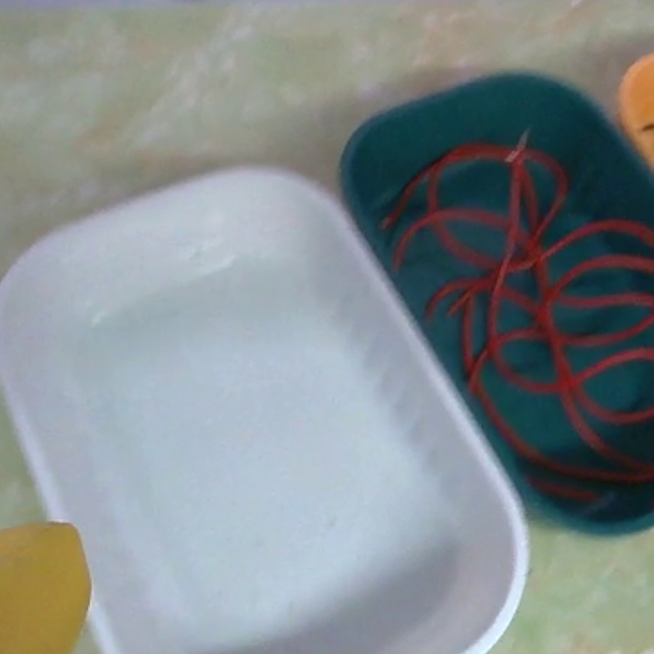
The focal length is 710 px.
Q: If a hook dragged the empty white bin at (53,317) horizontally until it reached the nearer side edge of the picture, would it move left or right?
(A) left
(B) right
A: (A) left
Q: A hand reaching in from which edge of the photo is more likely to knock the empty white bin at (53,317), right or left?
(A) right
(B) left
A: (B) left
